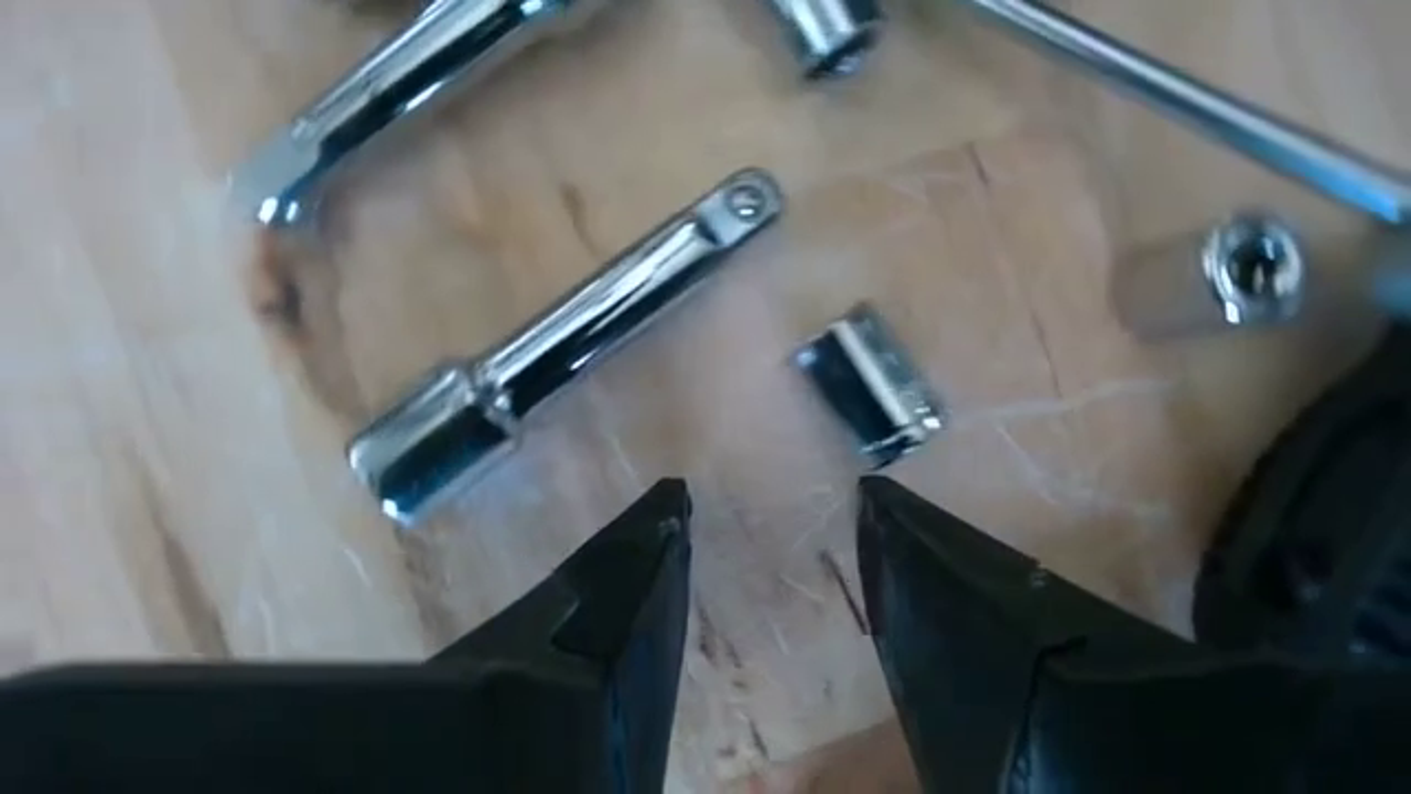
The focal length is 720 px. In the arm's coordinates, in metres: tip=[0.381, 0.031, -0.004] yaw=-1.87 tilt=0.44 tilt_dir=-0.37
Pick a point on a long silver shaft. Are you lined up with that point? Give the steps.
Long silver shaft: pixel (1282, 144)
Where the gripper would land: (766, 516)
Error right in the picture ≈ 0.078 m
Error up in the picture ≈ 0.056 m
Picture right, in the arm's axes = (cos(yaw), sin(yaw)) = (cos(-1.87), sin(-1.87)) = (-0.295, -0.956)
Picture up, in the arm's axes = (-sin(yaw), cos(yaw)) = (0.956, -0.295)
Move = error right × picture right + error up × picture up = 0.078 × (-0.295, -0.956) + 0.056 × (0.956, -0.295) = (0.031, -0.091) m
Target = tip + move = (0.381, 0.031) + (0.031, -0.091) = (0.412, -0.060) m
Distance to move = √(0.031² + (-0.091)²) = 0.096 m
Lined up (within 0.02 m)? 0.096 ≥ 0.02, so no
